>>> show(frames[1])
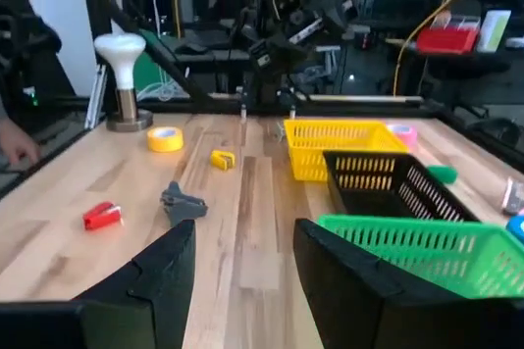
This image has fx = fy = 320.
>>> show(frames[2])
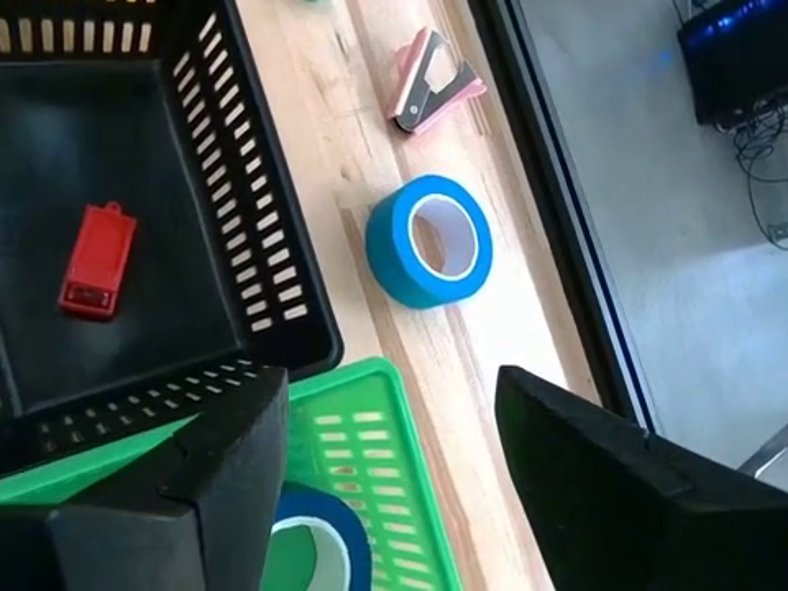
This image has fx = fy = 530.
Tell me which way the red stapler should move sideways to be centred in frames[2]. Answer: Right
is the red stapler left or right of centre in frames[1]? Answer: Left
